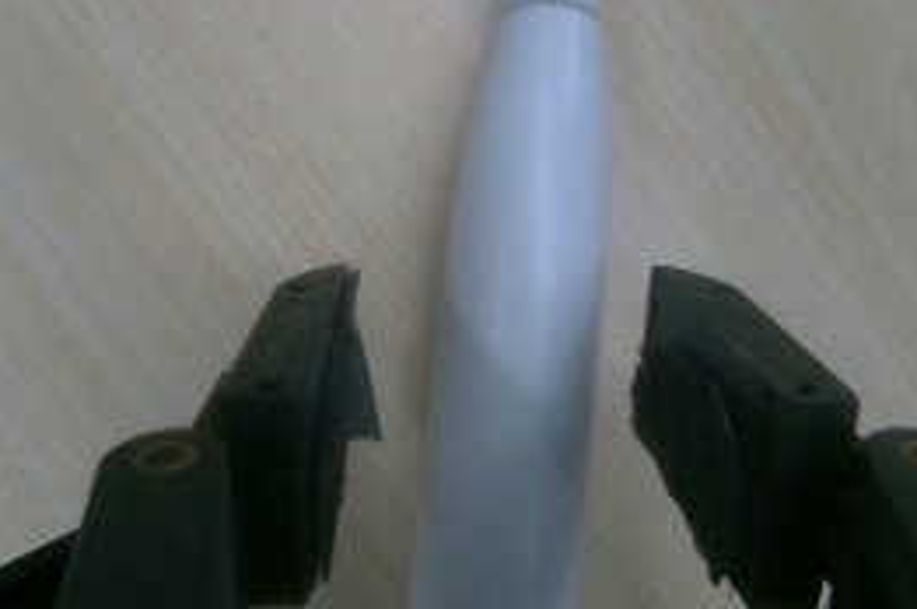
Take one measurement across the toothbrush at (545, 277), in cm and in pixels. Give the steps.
True size: about 2.4 cm
Edges: (447, 267), (600, 283)
Size in pixels = sqrt((600 - 447)^2 + (283 - 267)^2) = 154 px
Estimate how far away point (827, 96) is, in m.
0.138
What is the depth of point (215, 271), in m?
0.130
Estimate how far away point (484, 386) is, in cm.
11.3
